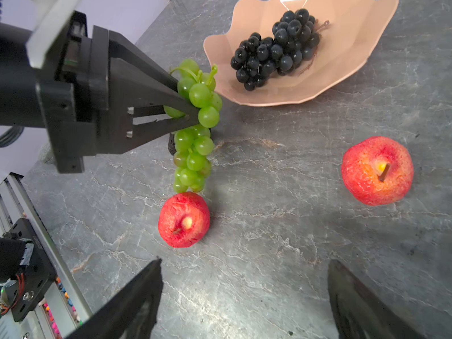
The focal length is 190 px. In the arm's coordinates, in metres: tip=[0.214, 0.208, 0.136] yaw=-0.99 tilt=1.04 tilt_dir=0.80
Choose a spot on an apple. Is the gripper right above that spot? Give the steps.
Apple: pixel (376, 164)
Spot straight below the gripper: (285, 275)
Offset right in the picture ~ 0.096 m
Offset up in the picture ~ 0.076 m
Picture right, in the arm's axes = (cos(yaw), sin(yaw)) = (cos(-0.99), sin(-0.99)) = (0.549, -0.836)
Picture up, in the arm's axes = (-sin(yaw), cos(yaw)) = (0.836, 0.549)
Move = offset right * picture right + offset up * picture up = 0.096 * (0.549, -0.836) + 0.076 * (0.836, 0.549) = (0.116, -0.039) m
New position = tip + move = (0.214, 0.208) + (0.116, -0.039) = (0.330, 0.169) m
Distance to move = sqrt(0.116**2 + (-0.039)**2) = 0.122 m
Lined up (within 0.02 m)? 0.122 >= 0.02, so no
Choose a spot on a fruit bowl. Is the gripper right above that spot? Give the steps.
Fruit bowl: pixel (359, 16)
Spot straight below the gripper: (285, 275)
Offset right in the picture ~ 0.141 m
Offset up in the picture ~ 0.276 m
Picture right, in the arm's axes = (cos(yaw), sin(yaw)) = (cos(-0.99), sin(-0.99)) = (0.549, -0.836)
Picture up, in the arm's axes = (-sin(yaw), cos(yaw)) = (0.836, 0.549)
Move = offset right * picture right + offset up * picture up = 0.141 * (0.549, -0.836) + 0.276 * (0.836, 0.549) = (0.308, 0.034) m
New position = tip + move = (0.214, 0.208) + (0.308, 0.034) = (0.522, 0.242) m
Distance to move = sqrt(0.308**2 + 0.034**2) = 0.310 m
Lined up (within 0.02 m)? 0.310 >= 0.02, so no
